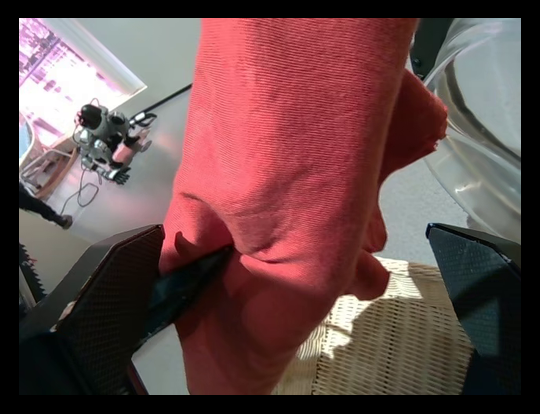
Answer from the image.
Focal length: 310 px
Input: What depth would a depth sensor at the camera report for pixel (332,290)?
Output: ~93 mm
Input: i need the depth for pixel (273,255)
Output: ~90 mm
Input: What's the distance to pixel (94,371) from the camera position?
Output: ~63 mm
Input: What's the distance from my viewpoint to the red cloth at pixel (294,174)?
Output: ~79 mm
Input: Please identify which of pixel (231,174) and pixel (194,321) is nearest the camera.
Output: pixel (231,174)
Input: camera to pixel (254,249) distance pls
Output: ~92 mm
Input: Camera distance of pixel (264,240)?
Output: ~88 mm
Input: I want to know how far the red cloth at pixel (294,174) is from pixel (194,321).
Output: ~77 mm
